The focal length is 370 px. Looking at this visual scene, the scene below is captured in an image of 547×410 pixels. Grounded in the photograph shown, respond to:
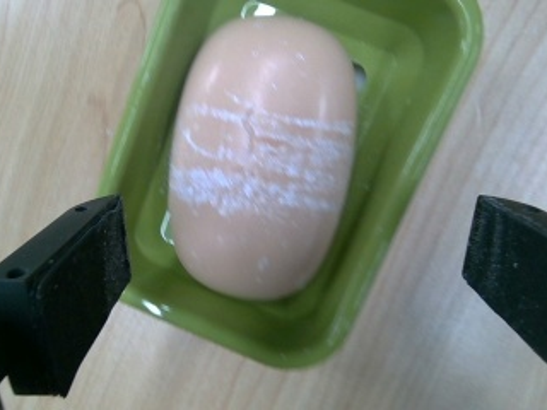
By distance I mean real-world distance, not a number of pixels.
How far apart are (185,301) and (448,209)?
0.335 feet

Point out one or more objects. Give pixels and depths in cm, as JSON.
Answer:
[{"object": "green plastic soap dish", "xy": [409, 171], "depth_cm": 11.3}]

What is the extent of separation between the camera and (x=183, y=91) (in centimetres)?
11.5

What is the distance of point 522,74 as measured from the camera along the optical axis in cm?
13.4

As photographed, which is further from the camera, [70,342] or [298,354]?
[298,354]

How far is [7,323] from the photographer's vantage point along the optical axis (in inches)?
2.32

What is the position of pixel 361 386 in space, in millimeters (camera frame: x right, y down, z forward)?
(36, 75, 155)

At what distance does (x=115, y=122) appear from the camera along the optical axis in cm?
14.9

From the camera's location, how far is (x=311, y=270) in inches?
4.66

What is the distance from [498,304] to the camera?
88 millimetres

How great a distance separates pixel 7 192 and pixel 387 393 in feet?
0.60

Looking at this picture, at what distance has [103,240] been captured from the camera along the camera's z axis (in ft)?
0.26

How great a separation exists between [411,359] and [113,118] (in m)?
0.16

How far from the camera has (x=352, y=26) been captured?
0.408 ft

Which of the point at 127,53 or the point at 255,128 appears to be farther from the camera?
the point at 127,53

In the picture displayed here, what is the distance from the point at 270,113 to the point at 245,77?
0.042 feet

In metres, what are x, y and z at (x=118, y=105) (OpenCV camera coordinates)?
(-0.063, -0.041, 0.148)

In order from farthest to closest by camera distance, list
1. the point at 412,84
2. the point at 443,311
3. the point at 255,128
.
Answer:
the point at 443,311, the point at 412,84, the point at 255,128
